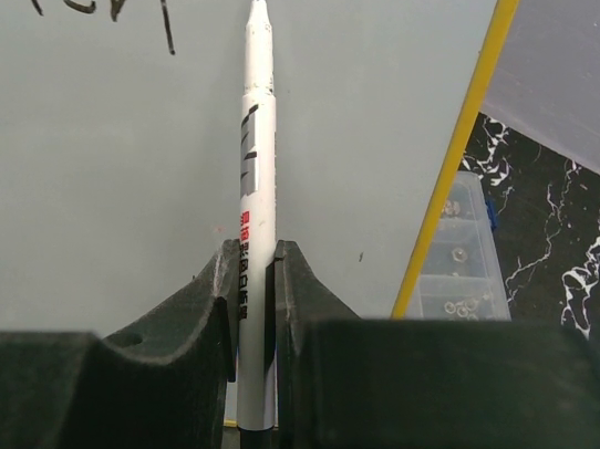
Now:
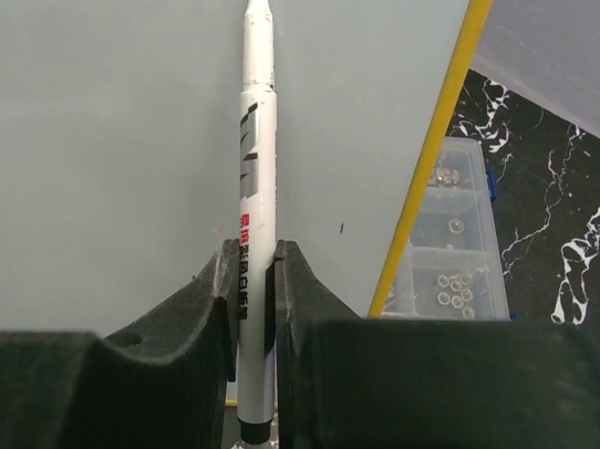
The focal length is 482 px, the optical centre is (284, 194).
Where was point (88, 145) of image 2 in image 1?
[137, 180]
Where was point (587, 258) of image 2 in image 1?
[587, 286]
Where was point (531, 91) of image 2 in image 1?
[529, 128]
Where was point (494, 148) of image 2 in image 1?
[495, 182]
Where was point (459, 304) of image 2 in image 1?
hidden
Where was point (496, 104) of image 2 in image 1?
[496, 140]
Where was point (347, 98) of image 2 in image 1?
[366, 140]
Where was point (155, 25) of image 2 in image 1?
[205, 80]
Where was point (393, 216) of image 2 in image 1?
[406, 242]
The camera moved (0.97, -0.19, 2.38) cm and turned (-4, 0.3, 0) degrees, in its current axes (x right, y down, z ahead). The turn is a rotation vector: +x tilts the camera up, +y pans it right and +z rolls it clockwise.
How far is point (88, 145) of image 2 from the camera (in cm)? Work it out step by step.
Same point in image 1: (137, 180)
Lens distortion: small
With the camera's turn undone = (137, 180) rotated by (4, -0.3, 0) degrees = (134, 146)
Disparity in x = 134 − 88 = 46 px
Pixels from centre = 134 − 284 = -150 px
Depth = (focal length × move right − pixels from centre × move ahead) / disparity = (482 × 0.97 − (-150) × 2.38) / 46 = (467.54 − (-357)) / 46 = 824.54 / 46 = 17.9 cm
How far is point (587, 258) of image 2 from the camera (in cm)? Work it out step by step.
Same point in image 1: (587, 286)
Lens distortion: small
With the camera's turn undone = (587, 286) rotated by (4, -0.3, 0) degrees = (580, 251)
Disparity in x = 580 − 587 = -7 px, too small to triangulate
Depth by eye ≈ 40.1 cm
